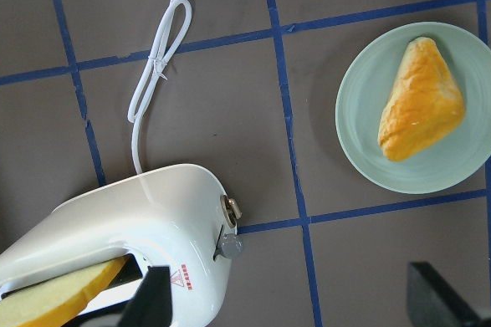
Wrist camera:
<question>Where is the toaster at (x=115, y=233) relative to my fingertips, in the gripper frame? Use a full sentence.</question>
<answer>Shift 5.3 in to the left, 1.9 in down and 6.7 in forward.</answer>
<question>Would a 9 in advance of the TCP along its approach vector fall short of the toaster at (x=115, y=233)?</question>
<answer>nope</answer>
